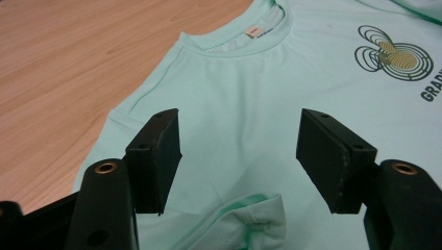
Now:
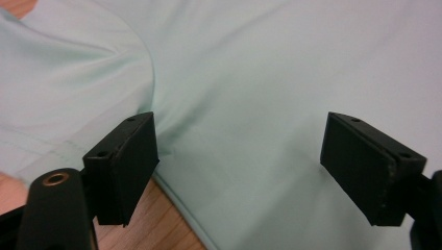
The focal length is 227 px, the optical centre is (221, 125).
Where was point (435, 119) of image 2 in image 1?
[278, 159]
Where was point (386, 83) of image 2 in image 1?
[248, 130]
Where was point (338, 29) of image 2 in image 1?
[223, 85]
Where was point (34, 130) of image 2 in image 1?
out of view
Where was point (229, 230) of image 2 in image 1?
out of view
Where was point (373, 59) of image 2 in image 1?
[244, 110]
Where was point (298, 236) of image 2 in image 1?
out of view
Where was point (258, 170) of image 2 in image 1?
hidden
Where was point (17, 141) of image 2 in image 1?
out of view
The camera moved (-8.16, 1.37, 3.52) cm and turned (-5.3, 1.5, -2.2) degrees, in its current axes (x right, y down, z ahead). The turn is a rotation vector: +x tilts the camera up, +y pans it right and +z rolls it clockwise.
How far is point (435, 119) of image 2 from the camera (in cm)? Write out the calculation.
In image 1: (278, 159)
Lens distortion: small
Corrected for the turn = (278, 159) rotated by (5.3, -1.5, 2.2) degrees = (270, 140)
Parallax in x = 270 − 435 = -165 px
Pixels from centre = 270 − 221 = 49 px
Depth = (focal length × move right − pixels from centre × move ahead) ÷ parallax = (227 × (-8.16) − 49 × 3.52) ÷ (-165) = (-1852.32 − 172.48) ÷ (-165) = -2024.8 ÷ (-165) = 12.3 cm
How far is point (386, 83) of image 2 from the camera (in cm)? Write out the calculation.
In image 1: (248, 130)
Lens distortion: small
Corrected for the turn = (248, 130) rotated by (5.3, -1.5, 2.2) degrees = (242, 110)
Parallax in x = 242 − 386 = -144 px
Pixels from centre = 242 − 221 = 21 px
Depth = (focal length × move right − pixels from centre × move ahead) ÷ parallax = (227 × (-8.16) − 21 × 3.52) ÷ (-144) = (-1852.32 − 73.92) ÷ (-144) = -1926.24 ÷ (-144) = 13.4 cm
